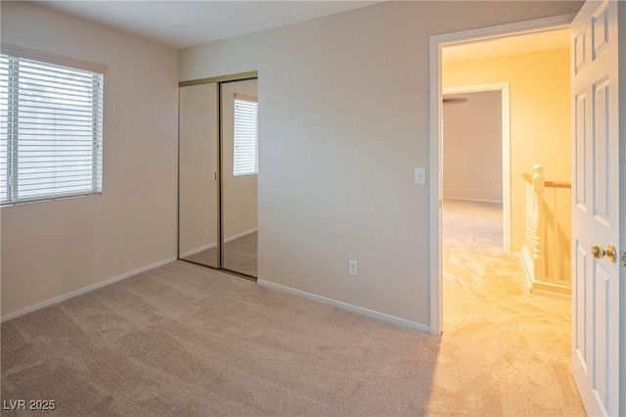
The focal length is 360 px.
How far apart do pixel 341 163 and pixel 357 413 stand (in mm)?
1823

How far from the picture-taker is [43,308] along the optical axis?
2973mm

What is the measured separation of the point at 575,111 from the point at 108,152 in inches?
147

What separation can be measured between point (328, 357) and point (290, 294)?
1098mm

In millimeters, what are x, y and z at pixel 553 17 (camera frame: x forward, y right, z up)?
(2145, 1445, 1151)

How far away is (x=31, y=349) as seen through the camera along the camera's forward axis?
2348 mm

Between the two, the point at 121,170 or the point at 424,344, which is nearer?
the point at 424,344

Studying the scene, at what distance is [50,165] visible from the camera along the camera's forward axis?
3.01 metres

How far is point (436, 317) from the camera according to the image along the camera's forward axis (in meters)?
2.59

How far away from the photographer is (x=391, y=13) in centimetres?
264

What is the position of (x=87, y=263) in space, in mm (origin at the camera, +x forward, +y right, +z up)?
(3346, -2117, -519)

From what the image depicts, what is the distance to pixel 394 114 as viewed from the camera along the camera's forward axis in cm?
266

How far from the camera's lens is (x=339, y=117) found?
2.94 m

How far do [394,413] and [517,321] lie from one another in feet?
5.01

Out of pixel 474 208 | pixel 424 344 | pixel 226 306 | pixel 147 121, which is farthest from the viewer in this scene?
pixel 474 208

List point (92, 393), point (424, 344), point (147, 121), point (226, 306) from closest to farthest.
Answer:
point (92, 393), point (424, 344), point (226, 306), point (147, 121)

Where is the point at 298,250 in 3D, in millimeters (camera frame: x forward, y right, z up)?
(3293, -131, -384)

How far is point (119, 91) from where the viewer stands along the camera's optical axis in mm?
3494

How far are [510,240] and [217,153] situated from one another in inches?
147

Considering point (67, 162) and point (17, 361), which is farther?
point (67, 162)

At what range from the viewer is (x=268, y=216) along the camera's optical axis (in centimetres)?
349

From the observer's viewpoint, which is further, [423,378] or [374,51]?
[374,51]

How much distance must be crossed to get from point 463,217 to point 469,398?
5769 mm
